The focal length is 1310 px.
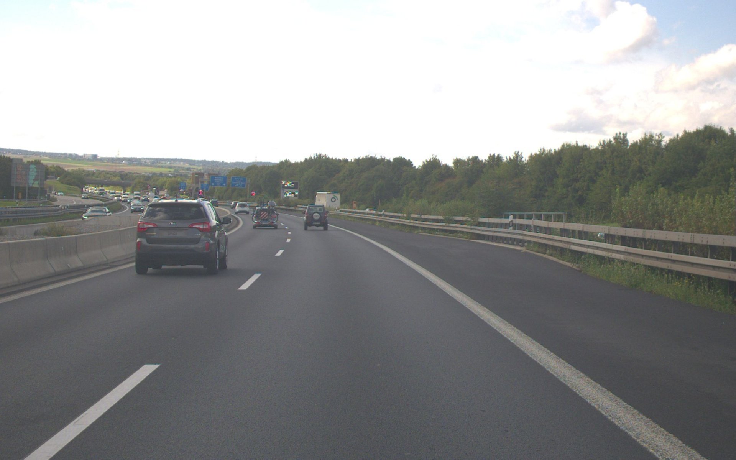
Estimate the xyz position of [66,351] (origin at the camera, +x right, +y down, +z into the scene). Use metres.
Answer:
(-3.16, 1.32, 13.88)

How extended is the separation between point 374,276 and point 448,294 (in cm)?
550

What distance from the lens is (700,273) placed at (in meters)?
23.7

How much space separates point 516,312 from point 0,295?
9124mm

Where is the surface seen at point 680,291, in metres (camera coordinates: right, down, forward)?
(5.82, 1.21, 24.22)

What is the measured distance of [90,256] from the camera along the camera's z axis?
32.8 m

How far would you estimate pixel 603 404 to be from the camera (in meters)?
10.2

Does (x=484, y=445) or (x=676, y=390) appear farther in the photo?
(x=676, y=390)

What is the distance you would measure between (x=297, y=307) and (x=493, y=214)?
44438mm

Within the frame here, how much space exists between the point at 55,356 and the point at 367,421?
496 centimetres

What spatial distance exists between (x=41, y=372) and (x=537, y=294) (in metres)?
12.7

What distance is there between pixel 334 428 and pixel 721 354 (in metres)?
6.36

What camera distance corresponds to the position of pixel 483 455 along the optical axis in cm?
812

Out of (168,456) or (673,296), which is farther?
(673,296)

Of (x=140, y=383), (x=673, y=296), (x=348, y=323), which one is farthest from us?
(x=673, y=296)

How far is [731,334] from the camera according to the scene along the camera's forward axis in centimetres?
1618

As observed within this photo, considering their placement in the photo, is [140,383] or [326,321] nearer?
[140,383]

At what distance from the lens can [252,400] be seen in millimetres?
10425

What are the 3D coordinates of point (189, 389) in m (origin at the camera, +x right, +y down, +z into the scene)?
(-1.50, 1.38, 11.17)

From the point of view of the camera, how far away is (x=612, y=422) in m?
9.43

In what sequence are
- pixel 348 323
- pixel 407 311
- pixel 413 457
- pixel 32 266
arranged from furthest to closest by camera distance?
1. pixel 32 266
2. pixel 407 311
3. pixel 348 323
4. pixel 413 457

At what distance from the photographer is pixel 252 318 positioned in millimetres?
17964

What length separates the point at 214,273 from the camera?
93.3 feet
